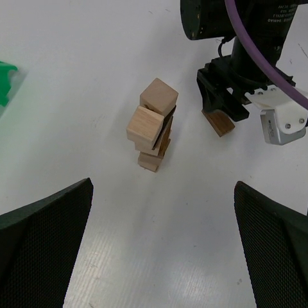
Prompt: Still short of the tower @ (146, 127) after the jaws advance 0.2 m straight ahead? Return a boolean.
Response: False

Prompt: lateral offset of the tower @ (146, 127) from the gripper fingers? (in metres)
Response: 0.021 m left.

